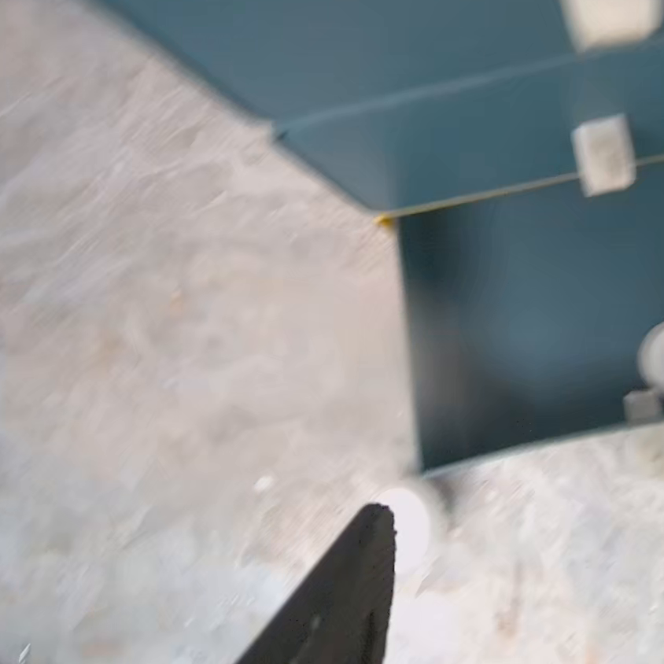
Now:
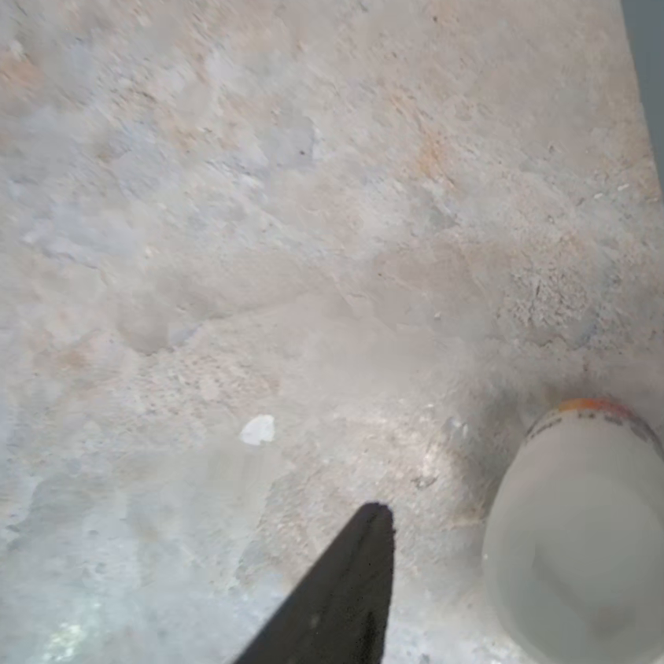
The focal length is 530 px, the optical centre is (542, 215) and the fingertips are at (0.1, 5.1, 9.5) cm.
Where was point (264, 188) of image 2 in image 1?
[283, 366]
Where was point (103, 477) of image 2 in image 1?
[182, 506]
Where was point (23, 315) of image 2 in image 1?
[155, 422]
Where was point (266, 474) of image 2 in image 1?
[264, 505]
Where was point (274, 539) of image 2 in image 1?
[263, 540]
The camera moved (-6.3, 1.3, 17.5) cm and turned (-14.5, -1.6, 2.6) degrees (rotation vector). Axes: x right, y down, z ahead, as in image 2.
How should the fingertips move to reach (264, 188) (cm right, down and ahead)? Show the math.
Same point in image 1: (283, 366)
Lens distortion: small
With the camera's turn undone = (283, 366) rotated by (14.5, 1.6, -2.6) degrees = (315, 238)
Parallax in x = 315 - 264 = 51 px
Pixels from centre = 315 - 542 = -227 px
Depth = (focal length * move right - pixels from centre * move ahead) / parallax = (530 * (-6.3) - (-227) * 17.5) / 51 = (-3339 - (-3972.5)) / 51 = 633.5 / 51 = 12.4 cm
Right of the camera = (x - centre x) * depth / focal length = (264 - 542) * 12.4 / 530 = -6.5 cm
Down from the camera = (y - centre y) * depth / focal length = (188 - 215) * 12.4 / 530 = -0.6 cm
From the fingertips = (right, down, depth) - fingertips = (-6.5, -0.6, 12.4) - (0.1, 5.1, 9.5) = (-6.6, -5.7, 2.9) cm
Between the fingers? no
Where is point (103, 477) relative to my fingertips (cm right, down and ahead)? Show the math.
Same point in image 1: (182, 506)
Lens distortion: small
With the camera's turn undone = (182, 506) rotated by (14.5, 1.6, -2.6) degrees = (246, 360)
Parallax in x = 246 - 103 = 143 px
Pixels from centre = 246 - 542 = -296 px
Depth = (focal length * move right - pixels from centre * move ahead) / parallax = (530 * (-6.3) - (-296) * 17.5) / 143 = (-3339 - (-5180)) / 143 = 1841 / 143 = 12.9 cm
Right of the camera: about -10.7 cm
Down from the camera: about 5.9 cm
From the fingertips = (right, down, depth) - fingertips = (-10.7, 5.9, 12.9) - (0.1, 5.1, 9.5) = (-10.8, 0.8, 3.4) cm
Between the fingers? no
